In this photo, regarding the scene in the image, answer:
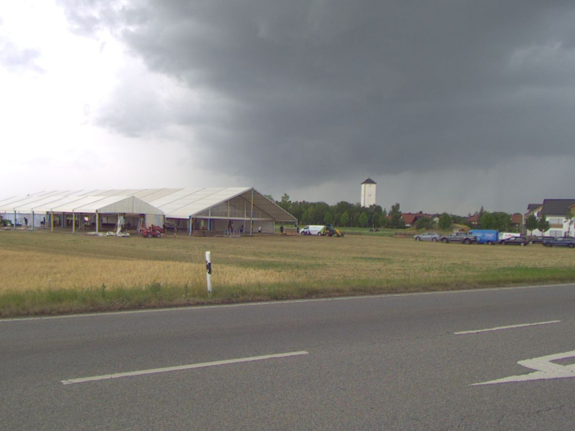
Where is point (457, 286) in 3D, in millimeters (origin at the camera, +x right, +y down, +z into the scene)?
(4667, 1897, 14954)

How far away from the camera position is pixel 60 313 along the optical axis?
26.2ft

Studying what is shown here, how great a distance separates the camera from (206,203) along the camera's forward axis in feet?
243

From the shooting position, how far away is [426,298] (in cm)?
1201

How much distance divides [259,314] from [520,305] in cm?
601

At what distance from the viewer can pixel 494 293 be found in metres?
13.5

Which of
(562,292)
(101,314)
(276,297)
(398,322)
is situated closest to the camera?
(101,314)

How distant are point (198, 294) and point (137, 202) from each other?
201 feet

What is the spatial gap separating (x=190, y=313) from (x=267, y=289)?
3103 mm

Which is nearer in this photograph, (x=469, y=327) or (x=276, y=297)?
(x=469, y=327)

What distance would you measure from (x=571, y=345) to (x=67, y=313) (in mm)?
7517

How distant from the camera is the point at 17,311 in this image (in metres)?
7.99

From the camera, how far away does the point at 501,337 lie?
7.89m

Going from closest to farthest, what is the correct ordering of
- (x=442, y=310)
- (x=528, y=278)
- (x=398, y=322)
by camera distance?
(x=398, y=322) < (x=442, y=310) < (x=528, y=278)

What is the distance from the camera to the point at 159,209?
238ft

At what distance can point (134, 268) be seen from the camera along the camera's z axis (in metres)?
16.8

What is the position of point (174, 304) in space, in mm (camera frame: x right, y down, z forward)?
(-2189, 1640, 9552)

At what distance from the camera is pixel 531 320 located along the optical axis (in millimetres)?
9431

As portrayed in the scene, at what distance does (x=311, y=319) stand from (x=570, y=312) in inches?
212

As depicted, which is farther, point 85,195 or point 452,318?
point 85,195

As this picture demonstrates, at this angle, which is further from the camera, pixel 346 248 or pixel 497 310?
pixel 346 248

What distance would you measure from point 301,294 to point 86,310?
16.4ft

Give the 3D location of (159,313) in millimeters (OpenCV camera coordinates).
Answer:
(-2216, 1627, 8514)
